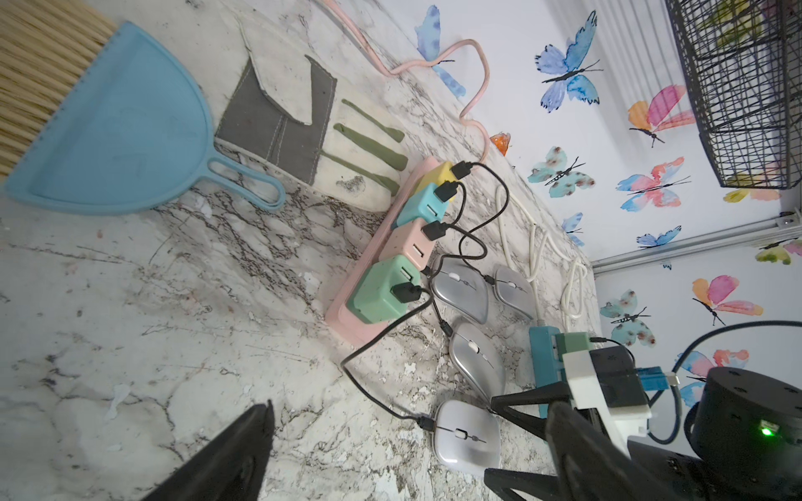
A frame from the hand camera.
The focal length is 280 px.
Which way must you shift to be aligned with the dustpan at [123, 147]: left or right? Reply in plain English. In this image, the dustpan at [123, 147] sits on the gripper's left.
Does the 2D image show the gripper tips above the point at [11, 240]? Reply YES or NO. NO.
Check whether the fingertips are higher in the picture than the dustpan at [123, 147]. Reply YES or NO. NO.
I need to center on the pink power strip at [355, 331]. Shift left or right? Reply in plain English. Relative to the gripper, the pink power strip at [355, 331] is on the left.
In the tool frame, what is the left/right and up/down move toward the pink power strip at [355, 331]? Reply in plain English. The alignment correction needed for the pink power strip at [355, 331] in the gripper's own frame is 1.5 in left and 2.4 in down.
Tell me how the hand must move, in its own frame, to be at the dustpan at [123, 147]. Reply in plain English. Using the gripper's own axes, the move from the fingertips to the dustpan at [123, 147] is 6.5 in left, 2.6 in up and 4.4 in forward.
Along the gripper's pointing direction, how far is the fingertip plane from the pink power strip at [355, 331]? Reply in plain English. Ignoring sideways offset, the pink power strip at [355, 331] is ahead of the fingertips along the approach axis by 4.3 in.
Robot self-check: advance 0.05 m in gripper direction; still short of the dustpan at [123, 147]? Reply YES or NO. YES
